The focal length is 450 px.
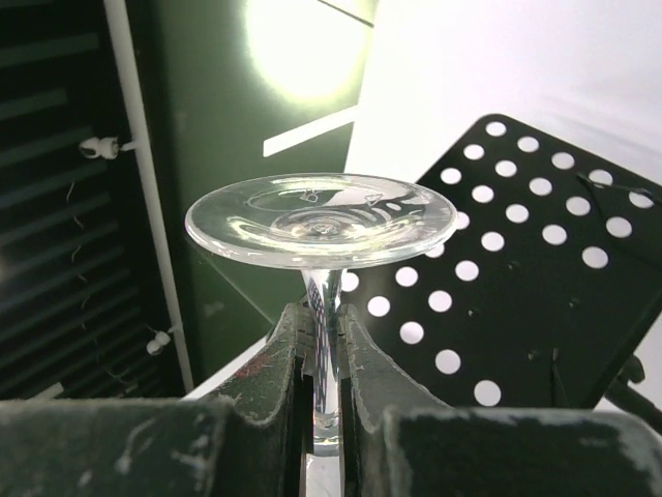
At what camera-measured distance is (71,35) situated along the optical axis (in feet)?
4.61

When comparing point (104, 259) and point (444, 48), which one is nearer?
point (444, 48)

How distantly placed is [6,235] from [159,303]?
2.537ft

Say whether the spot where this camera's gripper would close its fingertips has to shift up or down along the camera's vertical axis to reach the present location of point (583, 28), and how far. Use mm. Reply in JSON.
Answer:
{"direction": "up", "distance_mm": 264}

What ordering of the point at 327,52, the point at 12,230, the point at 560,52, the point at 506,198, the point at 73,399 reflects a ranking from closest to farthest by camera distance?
the point at 506,198 → the point at 560,52 → the point at 327,52 → the point at 12,230 → the point at 73,399

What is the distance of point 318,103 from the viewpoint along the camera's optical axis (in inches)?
41.39

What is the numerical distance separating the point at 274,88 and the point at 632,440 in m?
1.20

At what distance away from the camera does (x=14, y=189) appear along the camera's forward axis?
1.54m

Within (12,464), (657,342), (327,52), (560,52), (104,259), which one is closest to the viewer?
(12,464)

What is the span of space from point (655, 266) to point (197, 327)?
7.430ft

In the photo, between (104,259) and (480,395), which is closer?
(480,395)

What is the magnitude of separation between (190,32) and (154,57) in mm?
252

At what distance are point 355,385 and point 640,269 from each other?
0.43 metres

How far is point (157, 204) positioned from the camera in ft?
6.03

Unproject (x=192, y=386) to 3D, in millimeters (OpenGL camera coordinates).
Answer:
(-877, -878, -2846)

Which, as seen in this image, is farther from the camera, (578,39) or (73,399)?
(73,399)

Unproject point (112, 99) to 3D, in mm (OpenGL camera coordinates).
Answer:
(-741, 503, -1522)

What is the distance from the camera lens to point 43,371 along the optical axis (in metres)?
2.10

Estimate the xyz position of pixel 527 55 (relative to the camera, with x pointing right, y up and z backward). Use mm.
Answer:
(239, 235, -538)

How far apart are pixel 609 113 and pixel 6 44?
1570 millimetres

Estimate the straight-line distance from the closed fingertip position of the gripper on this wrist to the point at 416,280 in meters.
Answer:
0.32

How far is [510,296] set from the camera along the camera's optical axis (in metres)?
0.42

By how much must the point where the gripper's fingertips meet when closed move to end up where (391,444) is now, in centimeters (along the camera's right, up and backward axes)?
(0.6, 0.7, 11.5)

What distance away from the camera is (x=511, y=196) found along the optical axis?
1.560 feet

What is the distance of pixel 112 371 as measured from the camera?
2.42 meters

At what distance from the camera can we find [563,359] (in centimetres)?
38.2

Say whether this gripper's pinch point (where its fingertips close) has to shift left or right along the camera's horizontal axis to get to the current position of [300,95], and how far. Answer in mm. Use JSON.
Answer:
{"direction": "left", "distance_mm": 72}
